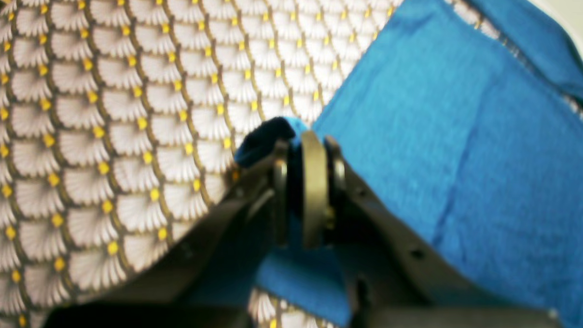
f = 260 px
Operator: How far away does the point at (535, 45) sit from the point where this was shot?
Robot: 12.0 inches
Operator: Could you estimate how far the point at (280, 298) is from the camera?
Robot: 7.1 inches
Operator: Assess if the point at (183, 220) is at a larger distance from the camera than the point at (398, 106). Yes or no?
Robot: No
